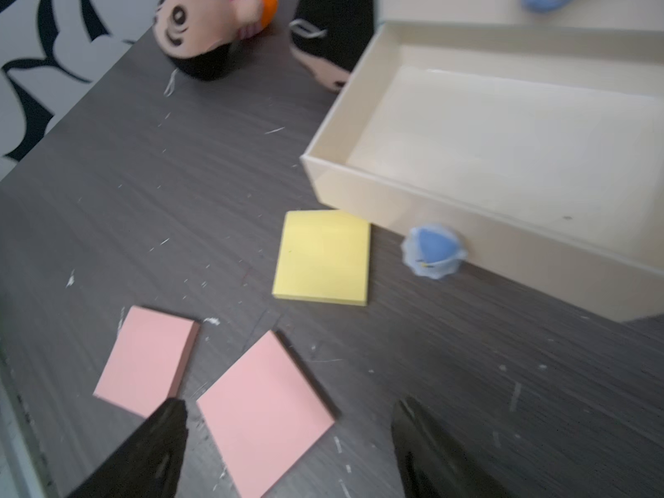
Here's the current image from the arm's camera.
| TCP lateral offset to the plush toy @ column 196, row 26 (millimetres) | left by 127 |
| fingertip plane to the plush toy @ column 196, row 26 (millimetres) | 369 |
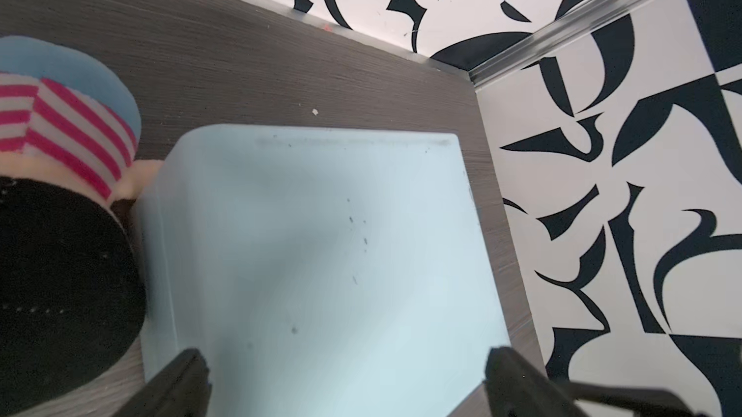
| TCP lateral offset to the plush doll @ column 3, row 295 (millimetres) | left by 119 |
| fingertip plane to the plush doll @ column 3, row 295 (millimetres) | 24 |
